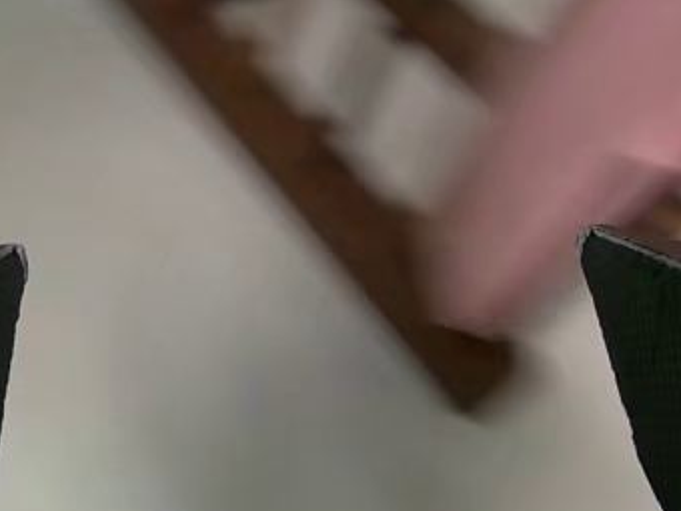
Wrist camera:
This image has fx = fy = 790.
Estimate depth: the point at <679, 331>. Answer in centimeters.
About 8.9 centimeters.
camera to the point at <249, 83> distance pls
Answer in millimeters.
About 266 millimeters.
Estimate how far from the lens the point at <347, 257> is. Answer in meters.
About 0.247 meters.
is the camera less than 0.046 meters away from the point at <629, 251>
No.
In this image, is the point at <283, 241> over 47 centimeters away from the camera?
No.
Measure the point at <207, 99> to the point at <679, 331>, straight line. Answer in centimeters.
About 21.2 centimeters.
